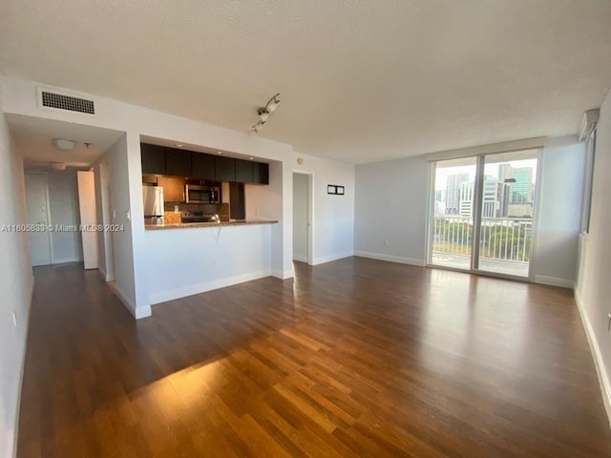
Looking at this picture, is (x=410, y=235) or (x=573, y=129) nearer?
(x=573, y=129)

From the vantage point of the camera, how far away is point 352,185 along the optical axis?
6820 millimetres

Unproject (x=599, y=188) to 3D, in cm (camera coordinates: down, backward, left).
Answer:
(-43, -270, -312)

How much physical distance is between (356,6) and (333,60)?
0.53m

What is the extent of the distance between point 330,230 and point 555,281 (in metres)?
4.18

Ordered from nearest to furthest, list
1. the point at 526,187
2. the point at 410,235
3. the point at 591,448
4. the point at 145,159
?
1. the point at 591,448
2. the point at 145,159
3. the point at 526,187
4. the point at 410,235

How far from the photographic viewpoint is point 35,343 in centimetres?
248

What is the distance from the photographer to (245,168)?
14.6 ft

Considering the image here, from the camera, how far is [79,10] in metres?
1.48

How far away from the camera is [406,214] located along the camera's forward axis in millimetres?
5941

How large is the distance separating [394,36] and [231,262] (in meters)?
3.72

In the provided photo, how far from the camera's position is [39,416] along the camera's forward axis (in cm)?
162

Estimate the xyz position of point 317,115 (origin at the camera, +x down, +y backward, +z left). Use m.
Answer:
(-1.41, -3.16, -0.15)

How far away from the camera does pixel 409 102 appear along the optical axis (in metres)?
2.76

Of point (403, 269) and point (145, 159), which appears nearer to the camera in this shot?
point (145, 159)

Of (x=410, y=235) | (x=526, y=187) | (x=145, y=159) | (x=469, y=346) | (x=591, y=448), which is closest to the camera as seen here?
(x=591, y=448)

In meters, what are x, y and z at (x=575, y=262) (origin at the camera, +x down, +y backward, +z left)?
(0.54, -4.04, -4.29)

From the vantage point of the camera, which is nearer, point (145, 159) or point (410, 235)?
point (145, 159)

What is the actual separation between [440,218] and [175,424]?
565 cm

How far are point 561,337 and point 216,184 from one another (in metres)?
6.33

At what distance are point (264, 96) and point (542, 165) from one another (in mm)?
4683

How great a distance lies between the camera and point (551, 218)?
166 inches

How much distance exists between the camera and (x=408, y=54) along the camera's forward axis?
1893 mm
